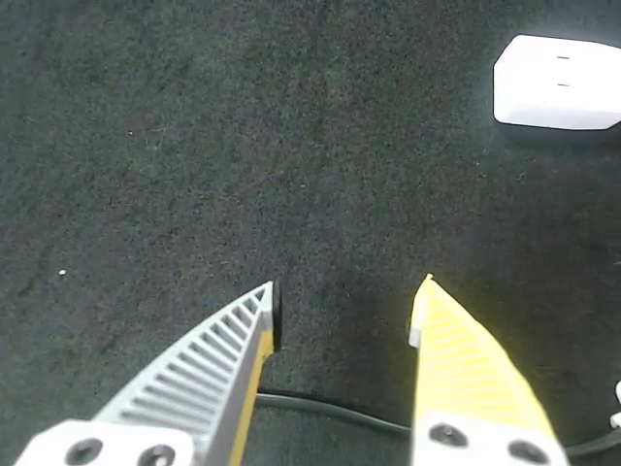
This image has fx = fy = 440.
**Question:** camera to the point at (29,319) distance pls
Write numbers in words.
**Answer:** Seventeen centimetres.

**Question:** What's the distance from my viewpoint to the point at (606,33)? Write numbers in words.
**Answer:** Nineteen centimetres.

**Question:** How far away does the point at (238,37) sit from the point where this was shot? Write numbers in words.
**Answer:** Nineteen centimetres.

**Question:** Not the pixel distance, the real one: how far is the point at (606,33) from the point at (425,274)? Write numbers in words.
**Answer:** Fourteen centimetres.

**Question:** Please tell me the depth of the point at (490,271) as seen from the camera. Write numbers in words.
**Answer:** Seventeen centimetres.

